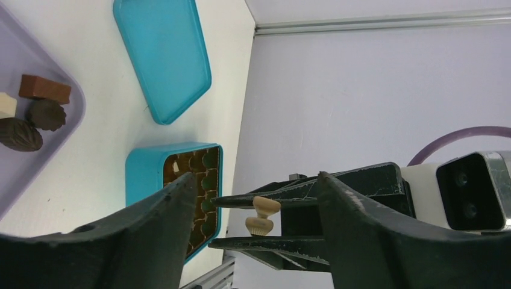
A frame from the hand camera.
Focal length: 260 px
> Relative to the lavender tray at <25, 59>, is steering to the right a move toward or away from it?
away from
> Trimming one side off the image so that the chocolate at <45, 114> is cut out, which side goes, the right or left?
left
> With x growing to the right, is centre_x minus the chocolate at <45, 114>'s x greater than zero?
yes
